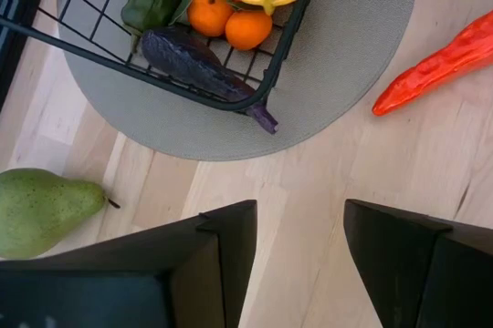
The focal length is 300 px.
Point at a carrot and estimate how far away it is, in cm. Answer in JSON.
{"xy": [461, 50], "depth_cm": 25.7}
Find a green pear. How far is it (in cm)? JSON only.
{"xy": [33, 211], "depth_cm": 26.0}
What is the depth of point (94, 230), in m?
0.32
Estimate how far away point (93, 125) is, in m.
0.33
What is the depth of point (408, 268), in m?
0.07
